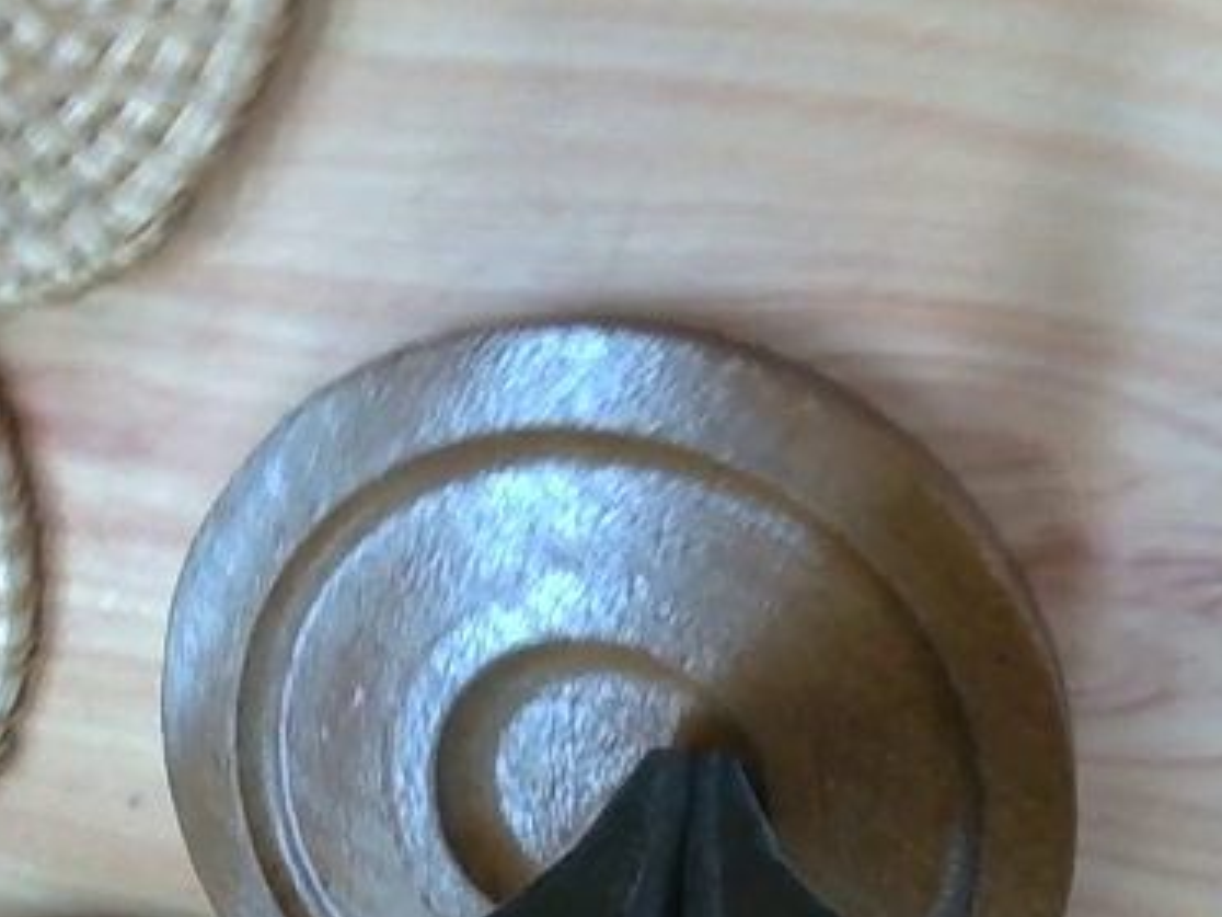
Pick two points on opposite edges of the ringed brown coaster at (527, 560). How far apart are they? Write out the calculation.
True size ~ 10.6 cm
Edge pixels: (169, 655), (1056, 665)
Size in pixels = sqrt((1056 - 169)**2 + (665 - 655)**2) = 887 px
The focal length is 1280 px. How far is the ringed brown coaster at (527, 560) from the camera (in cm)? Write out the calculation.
Depth = focal length * true size / size in pixels = 1280 * 10.6 / 887 = 15.3 cm
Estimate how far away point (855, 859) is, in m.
0.146
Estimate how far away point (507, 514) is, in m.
0.140
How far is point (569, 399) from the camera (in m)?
0.134
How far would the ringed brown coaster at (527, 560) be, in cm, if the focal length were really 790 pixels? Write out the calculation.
Depth = focal length * true size / size in pixels = 790 * 10.6 / 887 = 9.4 cm
